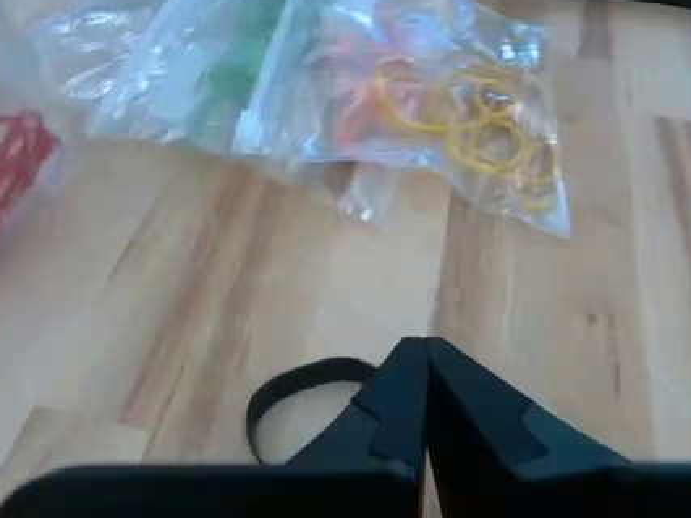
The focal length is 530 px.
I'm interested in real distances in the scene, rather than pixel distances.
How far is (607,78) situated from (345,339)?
0.753 feet

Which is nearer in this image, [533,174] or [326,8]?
[533,174]

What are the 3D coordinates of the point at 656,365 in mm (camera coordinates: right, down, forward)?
(123, 42, 198)

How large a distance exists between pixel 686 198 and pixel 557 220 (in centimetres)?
7.3

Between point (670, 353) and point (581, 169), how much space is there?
0.336 ft

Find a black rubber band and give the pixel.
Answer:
(327, 371)

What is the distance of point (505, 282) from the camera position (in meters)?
0.221

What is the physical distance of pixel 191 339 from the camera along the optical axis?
0.205 metres

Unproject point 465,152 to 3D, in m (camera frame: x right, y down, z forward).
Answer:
(0.060, -0.053, 0.258)

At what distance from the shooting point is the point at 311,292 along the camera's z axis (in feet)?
0.712

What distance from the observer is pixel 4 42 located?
12.15 inches

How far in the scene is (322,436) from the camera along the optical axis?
65mm

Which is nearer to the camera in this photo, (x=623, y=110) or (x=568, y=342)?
(x=568, y=342)

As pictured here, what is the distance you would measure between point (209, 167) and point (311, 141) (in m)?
0.051

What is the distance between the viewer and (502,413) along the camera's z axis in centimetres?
6.9

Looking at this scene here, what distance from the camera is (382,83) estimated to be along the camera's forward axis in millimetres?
277

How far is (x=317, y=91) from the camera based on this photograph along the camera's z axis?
267mm

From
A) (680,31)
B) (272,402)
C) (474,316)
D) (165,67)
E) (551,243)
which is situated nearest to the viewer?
(272,402)
